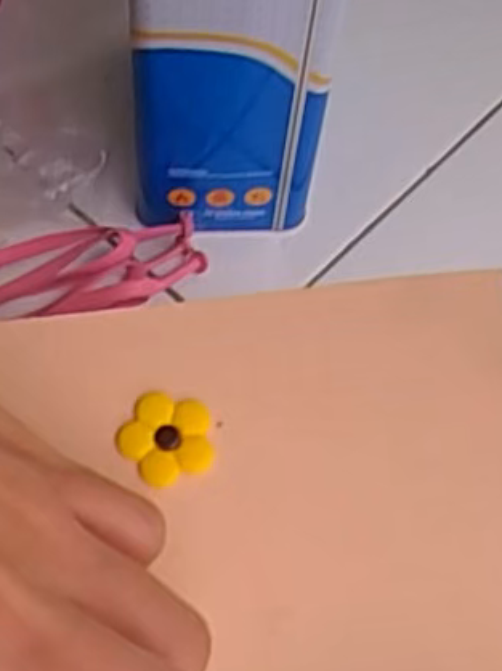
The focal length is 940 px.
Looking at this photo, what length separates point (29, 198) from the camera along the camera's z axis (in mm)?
534

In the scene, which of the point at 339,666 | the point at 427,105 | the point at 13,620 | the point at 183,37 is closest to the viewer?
the point at 13,620

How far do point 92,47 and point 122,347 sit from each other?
0.40 meters

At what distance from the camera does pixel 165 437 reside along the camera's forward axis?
0.24 m

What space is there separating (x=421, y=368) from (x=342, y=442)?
30 millimetres

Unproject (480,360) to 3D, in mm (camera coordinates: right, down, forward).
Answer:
(60, 6, 258)

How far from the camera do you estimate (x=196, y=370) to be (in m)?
0.26

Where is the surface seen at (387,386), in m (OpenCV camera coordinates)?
(0.035, 0.013, 0.256)

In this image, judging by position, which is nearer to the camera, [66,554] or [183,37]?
[66,554]

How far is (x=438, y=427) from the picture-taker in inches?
9.94

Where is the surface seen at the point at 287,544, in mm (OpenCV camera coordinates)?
(8, 50, 236)

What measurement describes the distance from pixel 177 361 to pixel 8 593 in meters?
0.09

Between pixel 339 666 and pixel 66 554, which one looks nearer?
pixel 66 554

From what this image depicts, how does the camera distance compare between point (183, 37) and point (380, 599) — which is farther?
point (183, 37)

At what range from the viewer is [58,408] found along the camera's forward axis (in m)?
0.24

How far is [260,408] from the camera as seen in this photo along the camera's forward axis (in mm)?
251

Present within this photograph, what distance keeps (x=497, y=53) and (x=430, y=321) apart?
1.650 feet

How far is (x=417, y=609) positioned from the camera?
9.16 inches

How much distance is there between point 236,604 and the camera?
22.8cm

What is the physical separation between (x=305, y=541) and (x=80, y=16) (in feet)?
1.55

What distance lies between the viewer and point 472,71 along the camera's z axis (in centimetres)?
71.3

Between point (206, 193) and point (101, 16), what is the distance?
0.17m

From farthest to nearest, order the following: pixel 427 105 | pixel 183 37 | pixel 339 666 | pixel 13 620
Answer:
pixel 427 105 → pixel 183 37 → pixel 339 666 → pixel 13 620
